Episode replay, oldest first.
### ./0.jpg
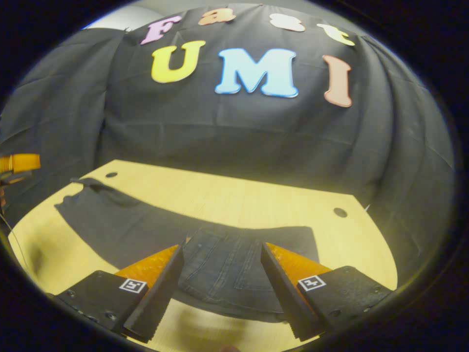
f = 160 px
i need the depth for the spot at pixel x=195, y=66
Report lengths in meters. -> About 0.606 m
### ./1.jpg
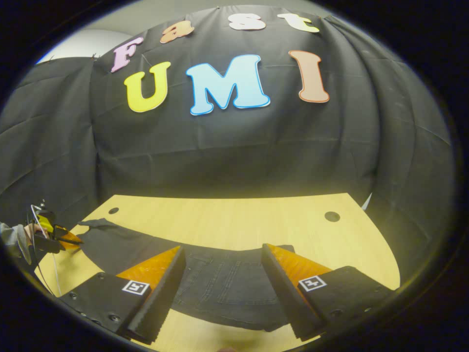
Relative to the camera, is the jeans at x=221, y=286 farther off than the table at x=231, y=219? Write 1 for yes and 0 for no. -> 0
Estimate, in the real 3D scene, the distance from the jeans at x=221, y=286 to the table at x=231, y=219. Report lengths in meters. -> About 0.255 m
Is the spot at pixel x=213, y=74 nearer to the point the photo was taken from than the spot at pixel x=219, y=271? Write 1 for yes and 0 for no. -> 0
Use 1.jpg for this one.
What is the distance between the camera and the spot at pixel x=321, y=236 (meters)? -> About 0.375 m
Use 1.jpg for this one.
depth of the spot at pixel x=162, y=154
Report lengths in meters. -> About 0.761 m
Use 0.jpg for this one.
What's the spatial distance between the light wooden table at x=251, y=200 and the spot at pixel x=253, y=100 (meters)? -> About 0.466 m
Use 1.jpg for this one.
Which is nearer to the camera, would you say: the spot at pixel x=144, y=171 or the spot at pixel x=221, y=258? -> The spot at pixel x=221, y=258
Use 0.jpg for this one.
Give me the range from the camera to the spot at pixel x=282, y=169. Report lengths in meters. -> About 0.678 m
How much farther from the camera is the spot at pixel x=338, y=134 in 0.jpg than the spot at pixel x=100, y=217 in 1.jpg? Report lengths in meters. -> 0.108 m
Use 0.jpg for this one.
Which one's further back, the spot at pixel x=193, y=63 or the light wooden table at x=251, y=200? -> The spot at pixel x=193, y=63
